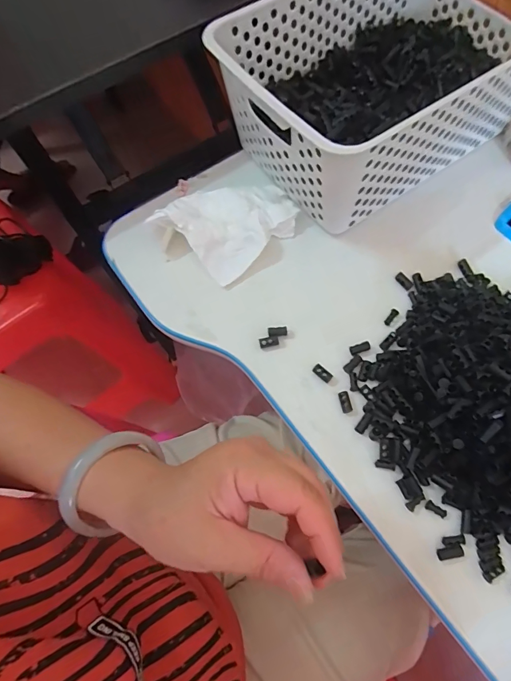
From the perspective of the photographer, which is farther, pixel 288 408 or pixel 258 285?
pixel 258 285

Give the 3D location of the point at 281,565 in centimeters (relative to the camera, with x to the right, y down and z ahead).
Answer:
(1.3, 11.1, 18.5)

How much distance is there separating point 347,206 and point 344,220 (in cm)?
2.0

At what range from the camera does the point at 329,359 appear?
1.164ft

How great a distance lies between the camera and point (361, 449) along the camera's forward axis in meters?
0.316

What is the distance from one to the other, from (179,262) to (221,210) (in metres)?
0.068

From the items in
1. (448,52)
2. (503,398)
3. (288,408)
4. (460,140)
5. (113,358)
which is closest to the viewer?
(503,398)

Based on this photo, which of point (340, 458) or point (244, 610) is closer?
point (340, 458)

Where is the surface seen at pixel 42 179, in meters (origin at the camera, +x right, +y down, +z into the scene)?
(-0.679, -0.512, 1.423)

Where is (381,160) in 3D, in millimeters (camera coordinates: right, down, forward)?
(110, -153, 347)

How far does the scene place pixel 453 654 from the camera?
742 millimetres

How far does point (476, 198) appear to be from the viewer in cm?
42.4

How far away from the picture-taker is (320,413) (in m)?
0.335

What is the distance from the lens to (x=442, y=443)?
292 mm

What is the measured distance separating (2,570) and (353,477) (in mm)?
236

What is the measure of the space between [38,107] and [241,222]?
0.198m

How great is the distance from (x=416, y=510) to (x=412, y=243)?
0.844 ft

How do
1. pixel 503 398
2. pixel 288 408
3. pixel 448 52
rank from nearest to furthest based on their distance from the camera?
pixel 503 398
pixel 288 408
pixel 448 52

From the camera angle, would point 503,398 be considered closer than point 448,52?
Yes

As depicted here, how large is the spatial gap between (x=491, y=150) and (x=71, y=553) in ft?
1.845

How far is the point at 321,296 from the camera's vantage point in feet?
1.263

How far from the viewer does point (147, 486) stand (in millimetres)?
216

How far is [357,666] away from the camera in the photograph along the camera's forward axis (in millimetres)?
349
